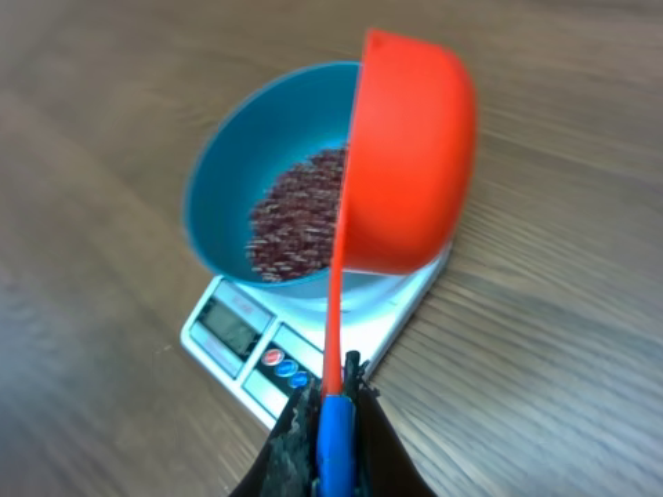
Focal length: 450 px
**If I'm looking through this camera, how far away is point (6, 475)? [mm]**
395

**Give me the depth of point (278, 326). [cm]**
33.0

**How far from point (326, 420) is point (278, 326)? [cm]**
26.0

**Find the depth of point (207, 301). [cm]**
36.9

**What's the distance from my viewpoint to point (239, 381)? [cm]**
33.0

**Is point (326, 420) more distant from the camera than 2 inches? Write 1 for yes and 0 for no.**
1

